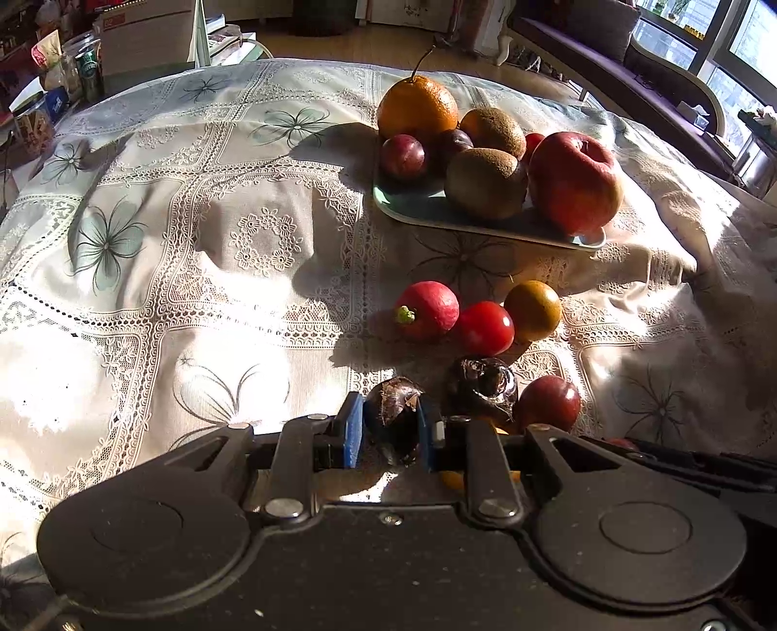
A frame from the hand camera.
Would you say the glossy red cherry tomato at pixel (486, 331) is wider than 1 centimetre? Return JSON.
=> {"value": true}
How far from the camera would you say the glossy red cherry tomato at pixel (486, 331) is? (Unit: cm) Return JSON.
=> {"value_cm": 20.0}
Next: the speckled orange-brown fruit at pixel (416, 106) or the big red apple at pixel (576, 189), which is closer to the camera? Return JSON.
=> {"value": "big red apple"}
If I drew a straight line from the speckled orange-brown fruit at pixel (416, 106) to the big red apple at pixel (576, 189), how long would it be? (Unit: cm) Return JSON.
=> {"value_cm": 13.5}
